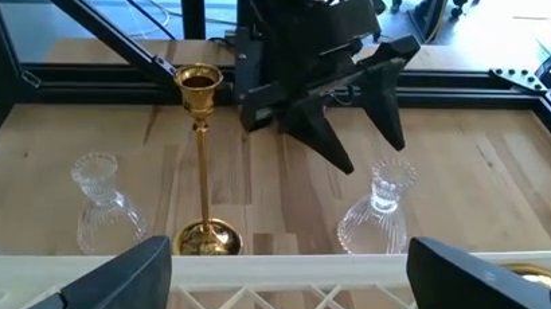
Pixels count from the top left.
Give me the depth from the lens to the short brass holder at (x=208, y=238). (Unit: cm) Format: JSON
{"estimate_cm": 42.3}
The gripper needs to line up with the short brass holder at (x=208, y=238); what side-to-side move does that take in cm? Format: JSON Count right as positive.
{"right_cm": -5.8}
